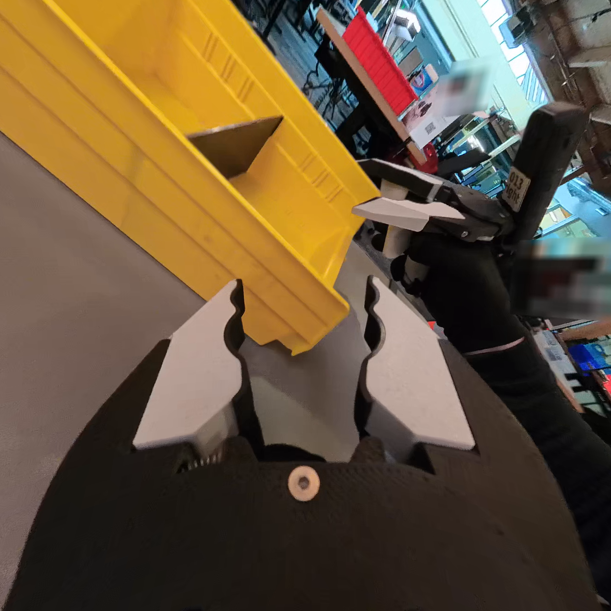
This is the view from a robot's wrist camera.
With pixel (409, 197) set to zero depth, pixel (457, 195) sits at -4.0 cm.
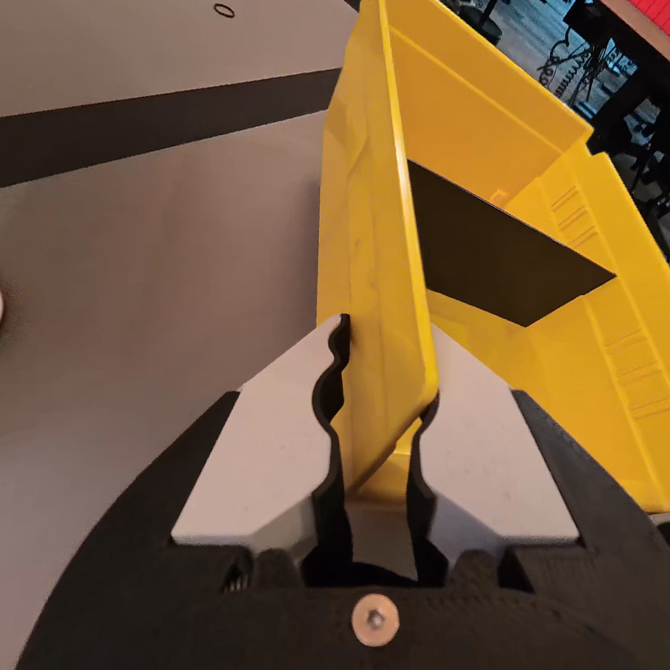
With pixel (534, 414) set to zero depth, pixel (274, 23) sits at 33.7 cm.
